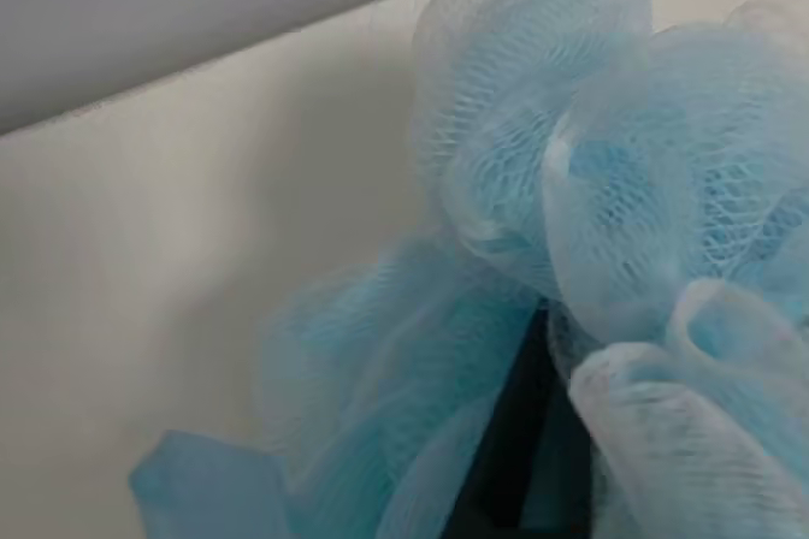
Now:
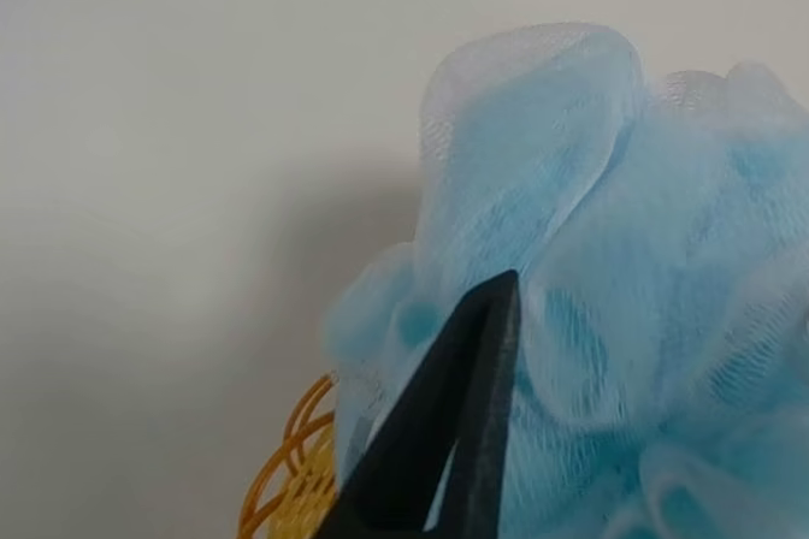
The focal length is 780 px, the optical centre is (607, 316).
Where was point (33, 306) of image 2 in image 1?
out of view
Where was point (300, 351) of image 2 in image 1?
out of view
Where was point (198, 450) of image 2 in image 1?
out of view
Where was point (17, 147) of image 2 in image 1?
out of view
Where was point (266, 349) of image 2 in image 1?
out of view
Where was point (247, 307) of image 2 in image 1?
out of view
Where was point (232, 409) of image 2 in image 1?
out of view
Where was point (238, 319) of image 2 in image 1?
out of view
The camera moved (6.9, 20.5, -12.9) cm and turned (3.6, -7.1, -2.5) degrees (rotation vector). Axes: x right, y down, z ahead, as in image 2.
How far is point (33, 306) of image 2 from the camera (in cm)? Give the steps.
In image 1: out of view, so can't triangulate
Depth ≈ 27.2 cm
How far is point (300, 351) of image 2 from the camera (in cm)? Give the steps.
In image 1: out of view, so can't triangulate
Depth ≈ 27.0 cm
